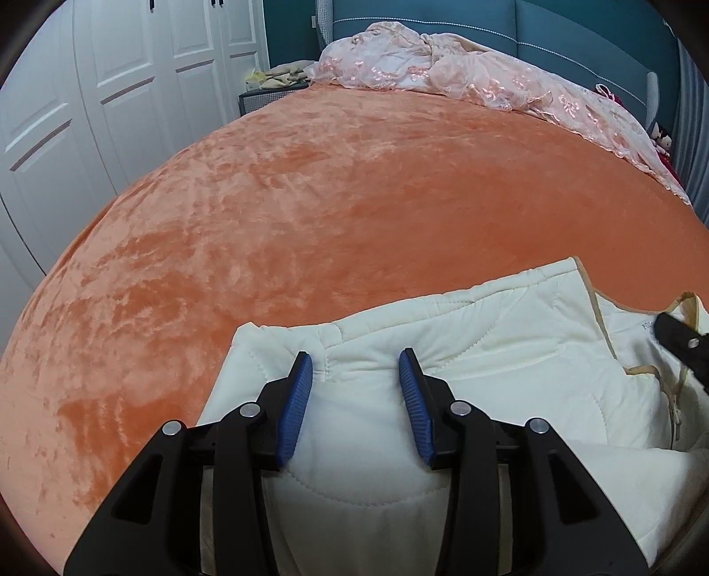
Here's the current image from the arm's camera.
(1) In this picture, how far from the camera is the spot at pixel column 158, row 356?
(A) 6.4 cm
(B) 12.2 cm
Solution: B
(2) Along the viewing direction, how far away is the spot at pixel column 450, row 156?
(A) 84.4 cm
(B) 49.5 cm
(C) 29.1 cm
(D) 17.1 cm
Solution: C
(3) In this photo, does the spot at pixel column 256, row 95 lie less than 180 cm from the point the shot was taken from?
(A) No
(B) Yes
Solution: B
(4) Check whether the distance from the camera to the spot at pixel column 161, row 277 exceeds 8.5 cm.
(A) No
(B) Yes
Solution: B
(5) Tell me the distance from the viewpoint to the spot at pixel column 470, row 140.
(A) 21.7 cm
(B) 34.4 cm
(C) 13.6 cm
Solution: B
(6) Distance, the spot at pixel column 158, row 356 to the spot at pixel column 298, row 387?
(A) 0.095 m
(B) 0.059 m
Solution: A
